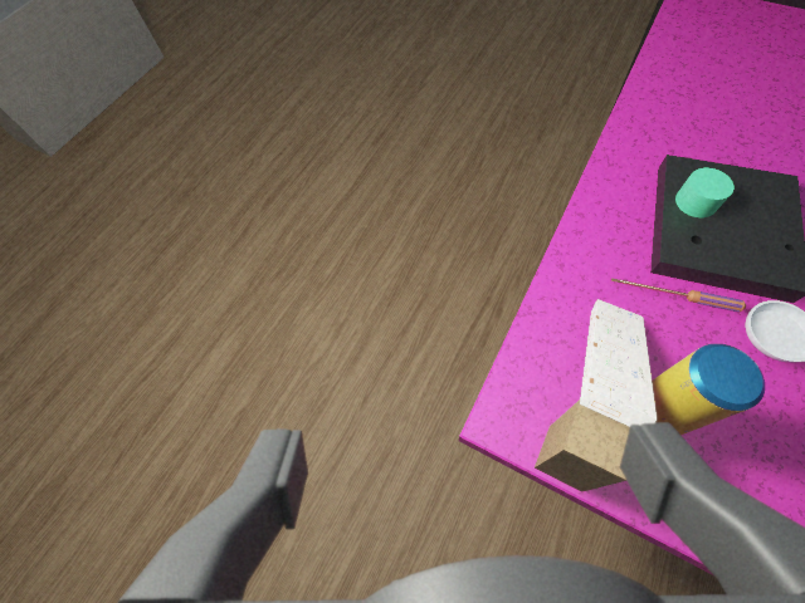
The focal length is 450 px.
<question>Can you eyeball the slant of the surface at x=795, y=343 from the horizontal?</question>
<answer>Approximately 0°.</answer>
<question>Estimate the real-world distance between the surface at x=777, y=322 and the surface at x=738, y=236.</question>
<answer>Approximately 10 centimeters.</answer>
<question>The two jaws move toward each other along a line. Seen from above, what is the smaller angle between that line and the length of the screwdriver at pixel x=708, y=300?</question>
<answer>Approximately 17°.</answer>
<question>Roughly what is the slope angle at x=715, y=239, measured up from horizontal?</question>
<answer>Approximately 0°.</answer>
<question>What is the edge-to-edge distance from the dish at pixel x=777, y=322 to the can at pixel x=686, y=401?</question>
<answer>Approximately 11 centimeters.</answer>
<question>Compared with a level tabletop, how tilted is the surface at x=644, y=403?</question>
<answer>Approximately 38°.</answer>
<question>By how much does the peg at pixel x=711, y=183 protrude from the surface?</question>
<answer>Approximately 3 centimeters.</answer>
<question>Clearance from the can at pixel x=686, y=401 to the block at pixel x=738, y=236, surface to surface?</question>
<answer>Approximately 14 centimeters.</answer>
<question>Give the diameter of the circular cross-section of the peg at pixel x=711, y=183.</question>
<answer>Approximately 5 centimeters.</answer>
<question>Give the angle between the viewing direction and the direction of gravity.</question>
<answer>Approximately 27°.</answer>
